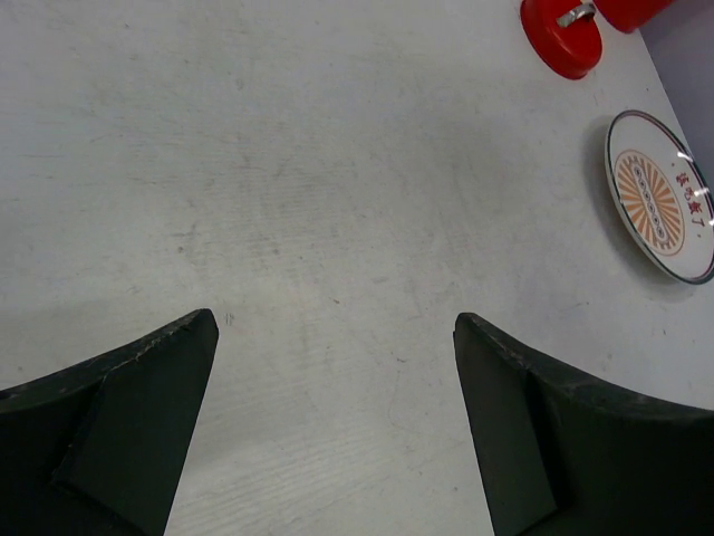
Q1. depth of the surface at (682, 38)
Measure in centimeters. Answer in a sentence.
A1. Looking through the camera, the surface at (682, 38) is about 61.2 centimeters away.

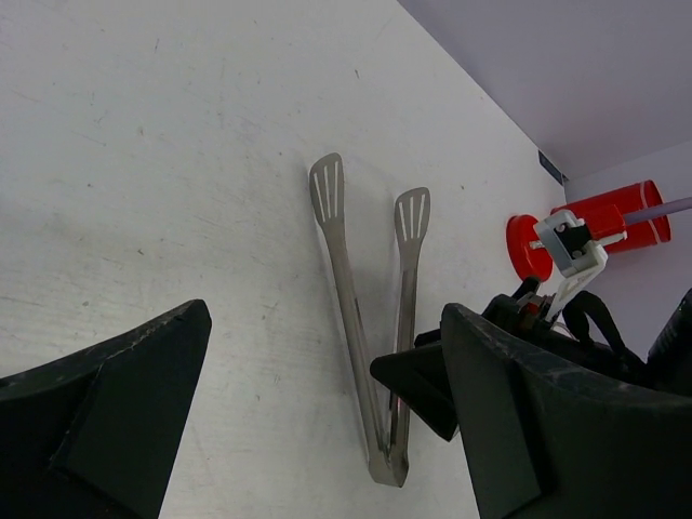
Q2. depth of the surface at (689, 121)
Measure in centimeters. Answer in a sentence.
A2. Looking through the camera, the surface at (689, 121) is about 72.7 centimeters away.

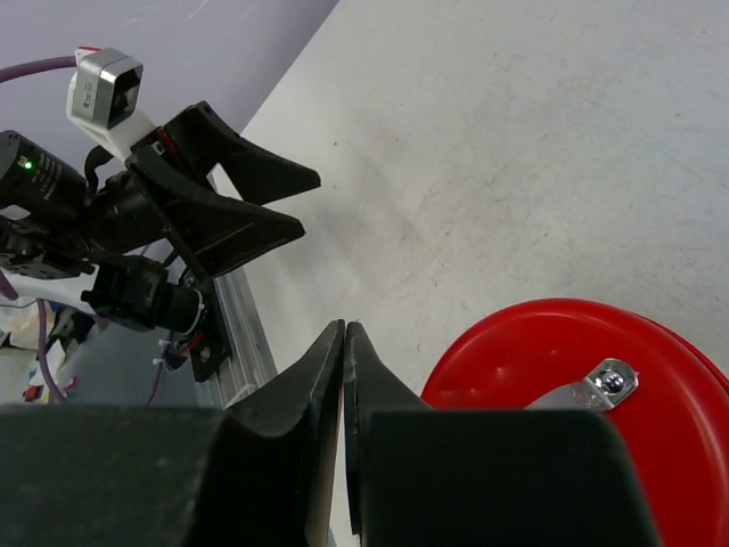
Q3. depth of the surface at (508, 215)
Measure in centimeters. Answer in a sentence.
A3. Looking through the camera, the surface at (508, 215) is about 36.6 centimeters away.

